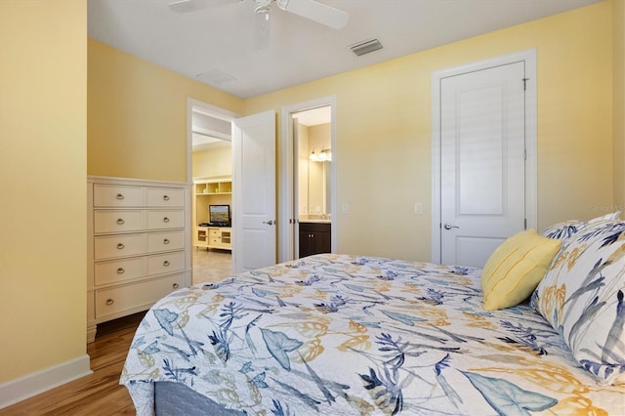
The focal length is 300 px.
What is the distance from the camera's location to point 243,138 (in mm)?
4168

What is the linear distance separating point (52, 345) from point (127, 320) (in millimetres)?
1133

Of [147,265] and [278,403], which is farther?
[147,265]

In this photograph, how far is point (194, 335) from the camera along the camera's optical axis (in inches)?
44.3

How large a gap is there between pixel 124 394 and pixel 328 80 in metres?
3.45

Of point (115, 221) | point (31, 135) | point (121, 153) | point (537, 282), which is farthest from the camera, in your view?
point (121, 153)

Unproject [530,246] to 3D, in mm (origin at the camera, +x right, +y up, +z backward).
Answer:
(837, -148, -1166)

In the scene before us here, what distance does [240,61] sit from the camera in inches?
128

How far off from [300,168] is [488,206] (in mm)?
3296

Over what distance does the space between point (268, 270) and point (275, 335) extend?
2.90ft

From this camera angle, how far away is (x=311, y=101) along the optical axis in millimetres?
3760

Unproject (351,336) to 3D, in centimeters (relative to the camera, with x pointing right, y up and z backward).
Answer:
(11, -38, -90)

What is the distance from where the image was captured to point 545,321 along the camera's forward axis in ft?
3.23

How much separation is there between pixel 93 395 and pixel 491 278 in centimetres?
219

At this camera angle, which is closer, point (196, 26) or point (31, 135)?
point (31, 135)

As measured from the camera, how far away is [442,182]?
296 centimetres

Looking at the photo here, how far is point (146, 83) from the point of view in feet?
10.7

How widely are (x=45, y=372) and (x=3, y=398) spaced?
0.19 metres

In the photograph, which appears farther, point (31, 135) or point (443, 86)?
point (443, 86)

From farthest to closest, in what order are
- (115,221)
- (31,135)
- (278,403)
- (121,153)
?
(121,153) > (115,221) > (31,135) > (278,403)

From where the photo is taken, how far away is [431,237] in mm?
3002

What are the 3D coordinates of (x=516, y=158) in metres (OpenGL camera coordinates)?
(1.77, 0.43, -2.64)

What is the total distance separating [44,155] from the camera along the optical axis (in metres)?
1.82
